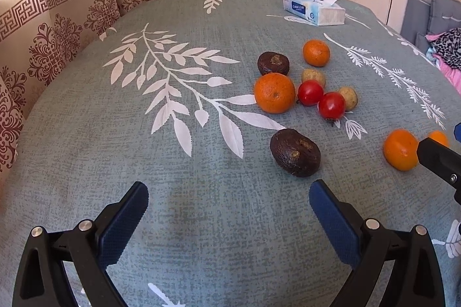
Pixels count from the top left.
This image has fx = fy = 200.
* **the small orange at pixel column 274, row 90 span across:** 3.9 centimeters.
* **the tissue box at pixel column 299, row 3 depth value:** 35.7 centimeters.
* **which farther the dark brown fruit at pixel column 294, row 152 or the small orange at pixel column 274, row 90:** The small orange.
